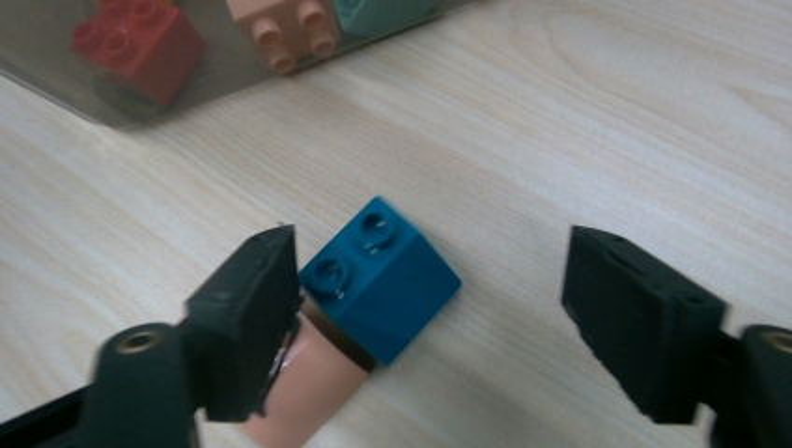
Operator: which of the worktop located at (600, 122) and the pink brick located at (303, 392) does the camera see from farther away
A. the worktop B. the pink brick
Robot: A
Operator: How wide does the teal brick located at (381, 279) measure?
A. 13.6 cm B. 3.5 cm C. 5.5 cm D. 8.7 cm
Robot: B
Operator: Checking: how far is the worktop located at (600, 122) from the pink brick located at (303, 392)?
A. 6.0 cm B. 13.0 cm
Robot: B
